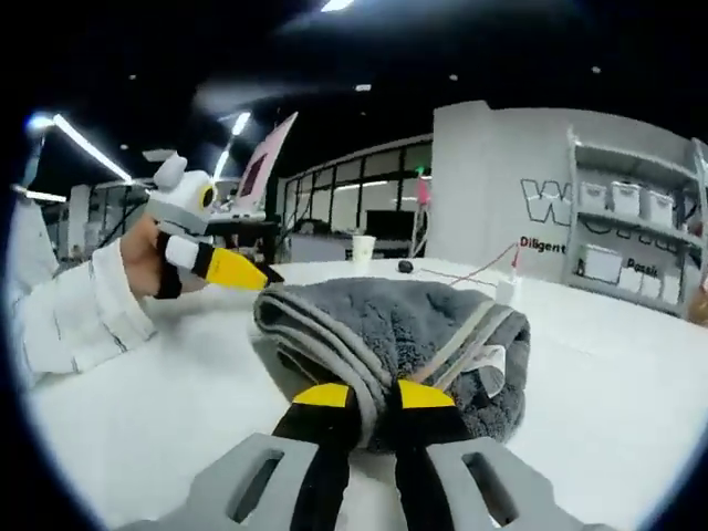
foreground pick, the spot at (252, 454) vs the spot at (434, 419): the spot at (252, 454)
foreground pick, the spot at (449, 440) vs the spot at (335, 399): the spot at (449, 440)
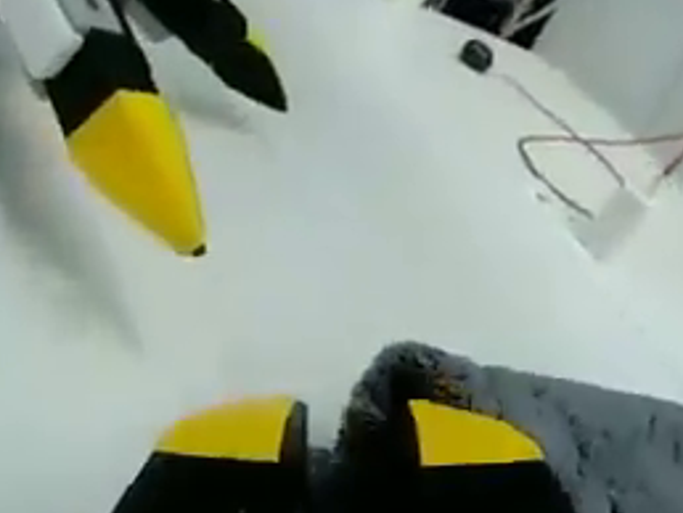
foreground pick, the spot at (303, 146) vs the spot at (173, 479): the spot at (173, 479)
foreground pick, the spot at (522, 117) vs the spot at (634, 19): the spot at (522, 117)
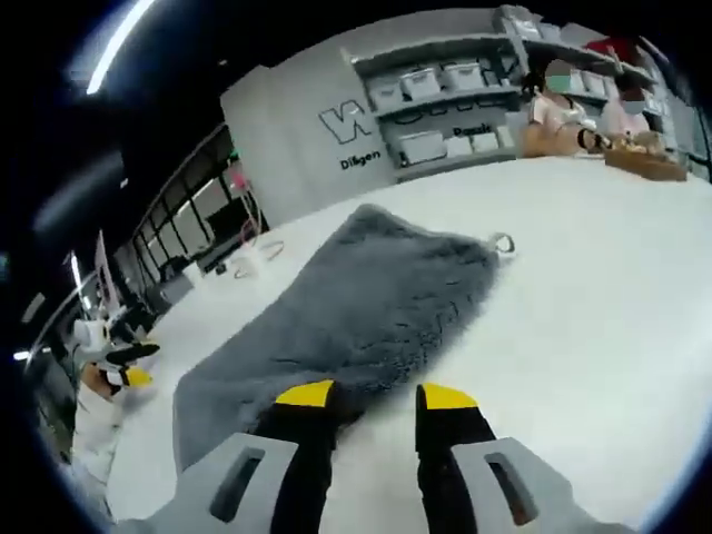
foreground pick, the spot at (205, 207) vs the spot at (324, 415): the spot at (324, 415)
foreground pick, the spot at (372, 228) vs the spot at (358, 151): the spot at (372, 228)
